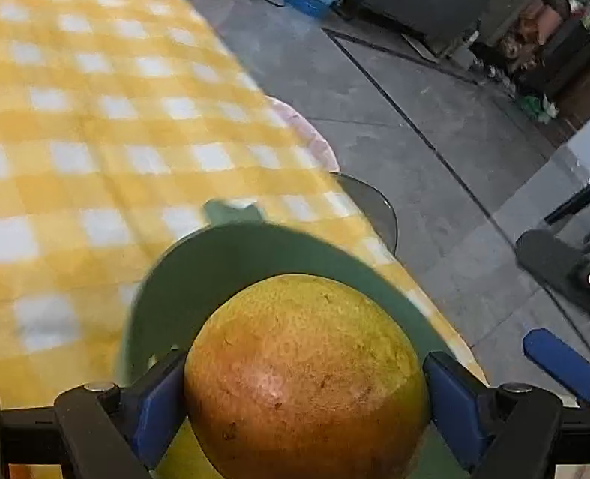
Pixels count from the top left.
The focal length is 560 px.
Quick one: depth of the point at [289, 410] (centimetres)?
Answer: Approx. 11.2 cm
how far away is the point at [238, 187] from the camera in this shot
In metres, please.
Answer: Approx. 0.426 m
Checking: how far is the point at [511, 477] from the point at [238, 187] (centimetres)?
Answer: Approx. 37.1 cm
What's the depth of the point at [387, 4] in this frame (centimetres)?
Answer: Approx. 277.2 cm
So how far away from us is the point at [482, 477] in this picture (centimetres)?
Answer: Approx. 7.1 cm
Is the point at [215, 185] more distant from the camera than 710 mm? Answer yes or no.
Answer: No
